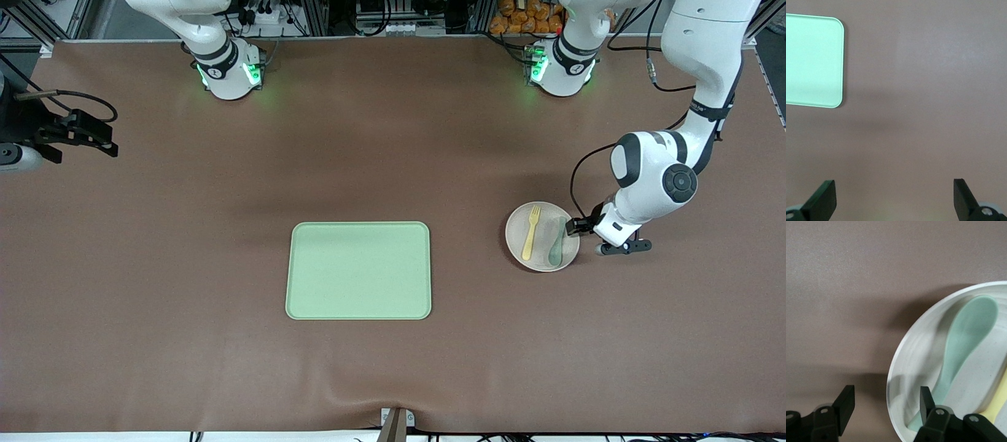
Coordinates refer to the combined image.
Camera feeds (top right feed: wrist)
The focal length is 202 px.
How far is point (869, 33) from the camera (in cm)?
58.4
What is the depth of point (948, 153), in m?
0.65
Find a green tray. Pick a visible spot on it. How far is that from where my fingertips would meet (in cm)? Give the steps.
Where the fingertips would meet: at (894, 182), depth ~ 16.4 cm
Green tray: at (790, 56), depth ~ 60.3 cm
Ahead = object depth - fingertip depth = 60.3 - 16.4 = 43.9 cm
Right of the fingertips ~ -34.6 cm
Down from the fingertips ~ -21.9 cm
Total distance = sqrt(ahead**2 + right**2 + down**2) = sqrt(43.9**2 + (-34.6)**2 + (-21.9)**2) = 60.0 cm
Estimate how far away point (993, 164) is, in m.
0.65
